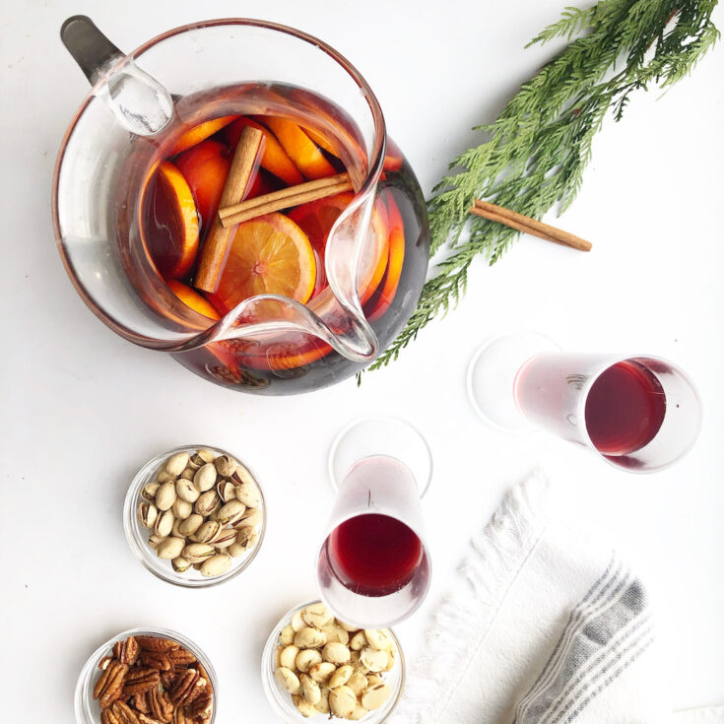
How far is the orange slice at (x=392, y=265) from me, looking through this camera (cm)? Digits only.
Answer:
50.7
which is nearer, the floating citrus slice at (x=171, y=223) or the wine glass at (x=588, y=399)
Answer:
floating citrus slice
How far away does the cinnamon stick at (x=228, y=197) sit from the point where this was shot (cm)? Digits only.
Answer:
51.6
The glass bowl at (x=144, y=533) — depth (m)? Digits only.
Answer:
0.617
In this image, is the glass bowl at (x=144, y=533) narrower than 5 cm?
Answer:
no
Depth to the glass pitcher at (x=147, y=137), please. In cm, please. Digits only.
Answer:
50.6
